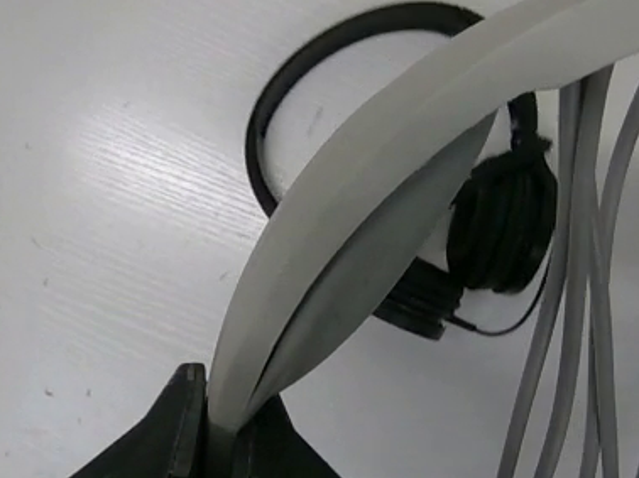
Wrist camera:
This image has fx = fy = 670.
point (487, 68) distance to camera (metres): 0.093
point (53, 412) depth from viewpoint (metres): 0.388
depth at point (225, 281) (metres): 0.386
point (291, 100) depth (from camera) (metres): 0.384
